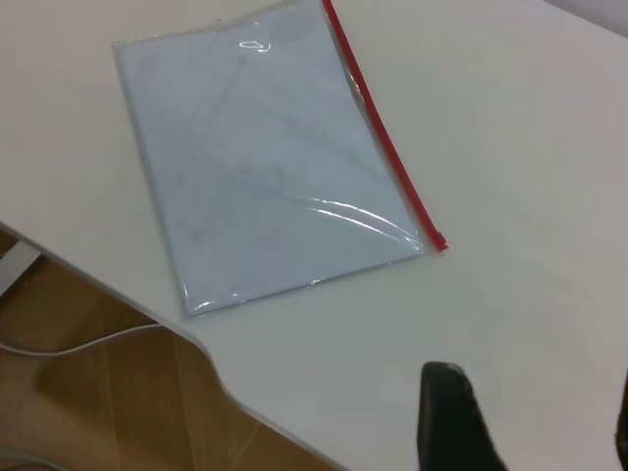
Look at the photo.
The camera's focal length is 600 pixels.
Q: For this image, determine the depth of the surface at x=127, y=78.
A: The surface at x=127, y=78 sits about 24.4 inches away.
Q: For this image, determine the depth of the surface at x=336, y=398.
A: The surface at x=336, y=398 sits about 18.6 inches away.
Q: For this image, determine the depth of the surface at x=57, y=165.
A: The surface at x=57, y=165 sits about 22.3 inches away.
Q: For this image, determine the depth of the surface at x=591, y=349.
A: The surface at x=591, y=349 sits about 20.0 inches away.
